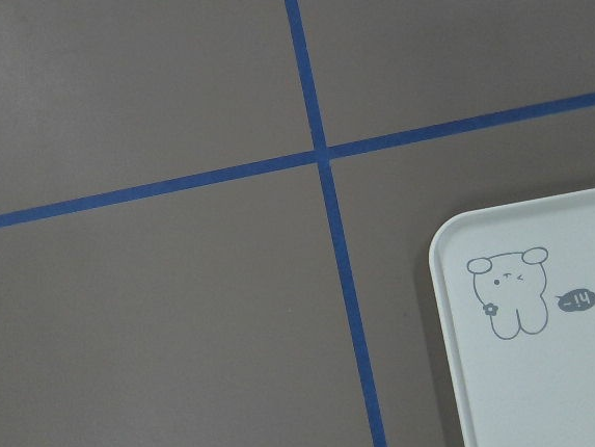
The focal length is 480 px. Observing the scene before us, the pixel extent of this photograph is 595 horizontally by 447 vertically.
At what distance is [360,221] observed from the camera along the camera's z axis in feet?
1.216

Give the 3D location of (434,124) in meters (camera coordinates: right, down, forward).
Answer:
(0.104, -0.076, 0.371)

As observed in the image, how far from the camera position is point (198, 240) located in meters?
0.375

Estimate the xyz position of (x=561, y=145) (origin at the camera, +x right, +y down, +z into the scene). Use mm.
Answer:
(198, -59, 367)

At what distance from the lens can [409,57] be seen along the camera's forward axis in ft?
1.221

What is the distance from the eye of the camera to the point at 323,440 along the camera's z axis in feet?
1.209

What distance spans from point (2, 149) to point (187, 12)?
0.185 meters

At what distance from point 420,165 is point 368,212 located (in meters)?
0.053

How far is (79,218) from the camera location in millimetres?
379

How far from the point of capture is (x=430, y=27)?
37.2cm

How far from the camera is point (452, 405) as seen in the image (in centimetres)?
36.6

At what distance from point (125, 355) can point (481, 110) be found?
1.092 feet

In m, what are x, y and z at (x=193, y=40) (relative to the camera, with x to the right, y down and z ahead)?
(-0.082, -0.145, 0.379)

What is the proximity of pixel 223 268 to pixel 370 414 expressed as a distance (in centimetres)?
15.6

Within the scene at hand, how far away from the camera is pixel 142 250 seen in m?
0.377

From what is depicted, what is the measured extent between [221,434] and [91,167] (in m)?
0.231

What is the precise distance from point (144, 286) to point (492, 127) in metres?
0.294

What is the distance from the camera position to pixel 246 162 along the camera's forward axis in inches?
14.78
